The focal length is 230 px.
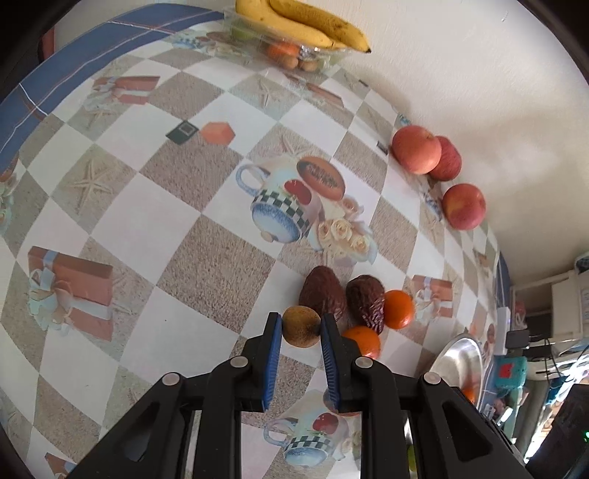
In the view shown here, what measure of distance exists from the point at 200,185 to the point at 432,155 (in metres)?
0.27

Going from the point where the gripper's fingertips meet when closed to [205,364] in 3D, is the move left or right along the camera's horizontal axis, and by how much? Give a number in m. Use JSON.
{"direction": "left", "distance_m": 0.059}

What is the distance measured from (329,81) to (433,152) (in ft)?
0.59

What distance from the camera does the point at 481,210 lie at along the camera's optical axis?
252 millimetres

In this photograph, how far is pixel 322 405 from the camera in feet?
0.49

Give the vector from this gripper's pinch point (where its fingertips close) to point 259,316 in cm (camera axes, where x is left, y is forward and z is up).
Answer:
(2.6, 1.7, -0.4)

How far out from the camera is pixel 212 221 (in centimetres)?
14.7

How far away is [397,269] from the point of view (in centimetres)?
21.2

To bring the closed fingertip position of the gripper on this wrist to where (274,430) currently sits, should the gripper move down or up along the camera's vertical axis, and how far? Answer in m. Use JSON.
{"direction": "down", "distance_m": 0.090}

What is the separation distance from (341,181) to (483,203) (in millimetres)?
255

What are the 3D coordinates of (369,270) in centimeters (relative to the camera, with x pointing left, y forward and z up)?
(-6.4, 19.7, -1.0)

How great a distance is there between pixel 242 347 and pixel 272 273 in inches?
2.18

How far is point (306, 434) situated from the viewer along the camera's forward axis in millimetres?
138

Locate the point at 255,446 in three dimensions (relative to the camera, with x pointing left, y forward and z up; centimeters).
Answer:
(3.1, 12.0, -13.5)

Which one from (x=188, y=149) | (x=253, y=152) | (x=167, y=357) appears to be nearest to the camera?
(x=167, y=357)

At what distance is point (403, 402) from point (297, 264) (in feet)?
0.40

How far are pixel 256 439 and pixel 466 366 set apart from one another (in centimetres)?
30.6

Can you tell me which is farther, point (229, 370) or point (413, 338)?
point (413, 338)

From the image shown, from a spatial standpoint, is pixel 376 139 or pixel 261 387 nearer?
pixel 261 387

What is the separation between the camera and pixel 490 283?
357 millimetres

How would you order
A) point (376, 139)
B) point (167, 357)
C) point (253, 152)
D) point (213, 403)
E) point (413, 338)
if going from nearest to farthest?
point (213, 403), point (167, 357), point (253, 152), point (413, 338), point (376, 139)

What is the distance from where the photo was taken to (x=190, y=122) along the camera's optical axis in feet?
0.49

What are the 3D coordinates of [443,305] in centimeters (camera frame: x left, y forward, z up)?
(-18.1, 23.7, -5.8)

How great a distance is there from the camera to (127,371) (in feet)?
0.33

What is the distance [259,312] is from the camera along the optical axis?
0.15 m

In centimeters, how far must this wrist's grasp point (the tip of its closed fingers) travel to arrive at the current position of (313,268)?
4.3

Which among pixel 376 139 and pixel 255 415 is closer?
pixel 255 415
